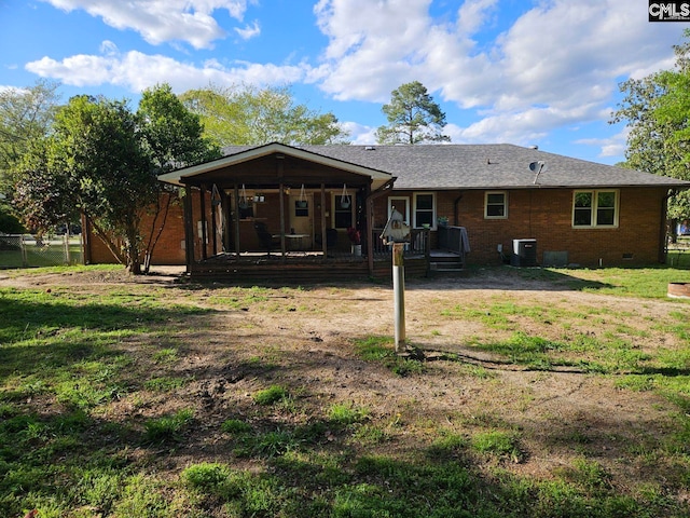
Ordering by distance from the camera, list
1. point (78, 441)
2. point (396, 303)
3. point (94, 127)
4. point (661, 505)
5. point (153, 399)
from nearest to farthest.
1. point (661, 505)
2. point (78, 441)
3. point (153, 399)
4. point (396, 303)
5. point (94, 127)

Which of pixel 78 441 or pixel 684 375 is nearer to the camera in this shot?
pixel 78 441

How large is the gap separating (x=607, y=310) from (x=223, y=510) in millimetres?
7203

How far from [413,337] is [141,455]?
358 centimetres

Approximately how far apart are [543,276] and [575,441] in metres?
9.67

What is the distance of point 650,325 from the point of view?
5949 mm

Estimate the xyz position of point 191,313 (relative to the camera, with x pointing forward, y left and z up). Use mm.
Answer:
(6848, 2660, -943)

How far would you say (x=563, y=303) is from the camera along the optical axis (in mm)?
7672

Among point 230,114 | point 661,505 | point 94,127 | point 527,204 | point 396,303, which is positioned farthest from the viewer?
point 230,114

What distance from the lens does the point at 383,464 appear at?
259cm

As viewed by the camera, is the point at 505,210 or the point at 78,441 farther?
the point at 505,210

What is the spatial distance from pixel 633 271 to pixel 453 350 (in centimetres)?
1082

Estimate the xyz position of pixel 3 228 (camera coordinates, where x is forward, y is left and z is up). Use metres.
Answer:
(21.73, 18.75, 1.69)

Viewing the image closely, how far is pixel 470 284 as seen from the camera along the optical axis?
10.3 m

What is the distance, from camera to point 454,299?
8.17m

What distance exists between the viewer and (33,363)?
438 cm

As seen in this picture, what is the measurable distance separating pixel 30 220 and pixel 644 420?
12895mm

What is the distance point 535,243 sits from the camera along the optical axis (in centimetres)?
1365

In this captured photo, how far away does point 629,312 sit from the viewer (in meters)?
6.84

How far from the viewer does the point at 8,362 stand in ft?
14.5

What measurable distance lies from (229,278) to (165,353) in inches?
246

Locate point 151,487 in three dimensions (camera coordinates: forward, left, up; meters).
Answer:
(2.38, 1.16, -1.37)

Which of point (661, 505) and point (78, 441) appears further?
point (78, 441)
